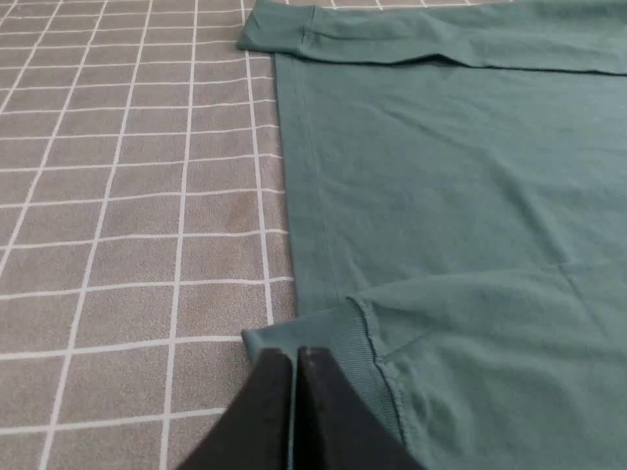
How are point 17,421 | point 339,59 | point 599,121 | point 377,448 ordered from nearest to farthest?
point 377,448, point 17,421, point 599,121, point 339,59

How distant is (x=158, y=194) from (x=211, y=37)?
250 millimetres

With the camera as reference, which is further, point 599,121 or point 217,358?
point 599,121

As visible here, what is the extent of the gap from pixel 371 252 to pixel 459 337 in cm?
6.9

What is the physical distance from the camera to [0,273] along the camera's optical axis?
0.30 meters

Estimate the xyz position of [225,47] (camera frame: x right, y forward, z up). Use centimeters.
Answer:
(-8.0, 53.6, 17.0)

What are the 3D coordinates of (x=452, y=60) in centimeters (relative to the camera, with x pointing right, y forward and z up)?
(11.8, 51.6, 15.0)

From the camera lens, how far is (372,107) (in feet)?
1.50

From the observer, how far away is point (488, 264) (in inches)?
12.74

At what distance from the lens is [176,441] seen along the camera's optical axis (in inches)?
9.24

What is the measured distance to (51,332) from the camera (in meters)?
0.27

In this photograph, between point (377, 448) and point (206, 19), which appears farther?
point (206, 19)

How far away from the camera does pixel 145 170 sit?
1.250 ft

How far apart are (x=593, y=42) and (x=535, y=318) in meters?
0.36

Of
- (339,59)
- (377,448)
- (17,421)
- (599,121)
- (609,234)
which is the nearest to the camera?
(377,448)

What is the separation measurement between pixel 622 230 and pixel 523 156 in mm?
85

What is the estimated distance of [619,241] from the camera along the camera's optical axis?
0.34 meters

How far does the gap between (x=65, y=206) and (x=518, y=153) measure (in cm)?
29.7

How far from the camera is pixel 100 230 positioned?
1.093 ft

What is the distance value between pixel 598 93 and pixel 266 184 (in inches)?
11.46

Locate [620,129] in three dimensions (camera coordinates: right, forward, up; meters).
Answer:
(0.221, 0.442, 0.076)

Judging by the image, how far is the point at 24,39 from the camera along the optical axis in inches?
21.21

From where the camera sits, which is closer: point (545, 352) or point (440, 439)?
point (440, 439)
